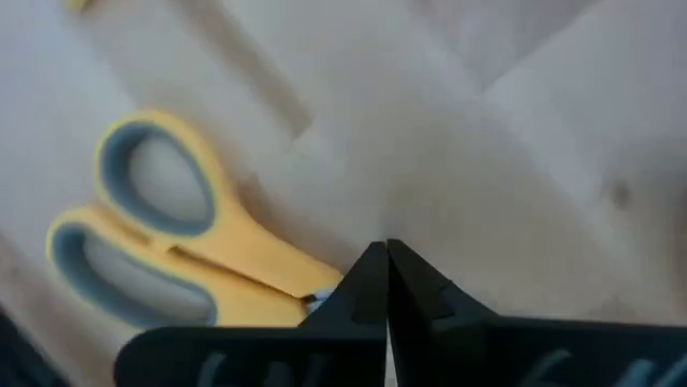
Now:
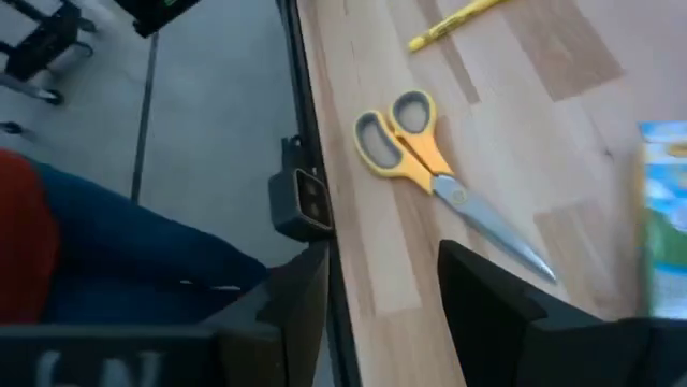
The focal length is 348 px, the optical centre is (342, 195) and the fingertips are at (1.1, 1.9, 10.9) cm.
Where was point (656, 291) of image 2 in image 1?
out of view
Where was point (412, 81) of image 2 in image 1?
[122, 91]
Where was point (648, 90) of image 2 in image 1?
out of view
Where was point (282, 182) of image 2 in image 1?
out of view
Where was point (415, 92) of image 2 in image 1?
[144, 125]
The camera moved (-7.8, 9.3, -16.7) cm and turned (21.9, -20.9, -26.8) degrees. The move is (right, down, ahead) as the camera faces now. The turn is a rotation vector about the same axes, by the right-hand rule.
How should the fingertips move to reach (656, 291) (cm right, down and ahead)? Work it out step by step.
In image 1: out of view, so can't triangulate
Estimated depth ≈ 16.8 cm
Right of the camera ≈ 15.3 cm
Down from the camera ≈ 4.7 cm
Offset = (right, down, depth) - fingertips = (15.3, 4.7, 16.8) - (1.1, 1.9, 10.9) = (14.2, 2.8, 5.9) cm
Would the fingertips close on that exact spot? no
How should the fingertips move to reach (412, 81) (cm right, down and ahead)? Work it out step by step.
In image 1: (122, 91)
Lens distortion: small
With the camera's turn undone = (122, 91) rotated by (-21.9, 20.9, 26.8) degrees = (305, 183)
Disparity in x = 305 - 412 = -107 px
Pixels from centre = 305 - 342 = -37 px
Depth = (focal length * move right - pixels from centre * move ahead) / disparity = (348 * (-7.8) - (-37) * (-16.7)) / (-107) = (-2714.4 - 617.9) / (-107) = -3332.3 / (-107) = 31.1 cm
Right of the camera = (x - centre x) * depth / focal length = (412 - 342) * 31.1 / 348 = 6.3 cm
Down from the camera = (y - centre y) * depth / focal length = (81 - 195) * 31.1 / 348 = -10.2 cm
Offset = (right, down, depth) - fingertips = (6.3, -10.2, 31.1) - (1.1, 1.9, 10.9) = (5.2, -12.1, 20.2) cm
Would the fingertips close on that exact spot? no
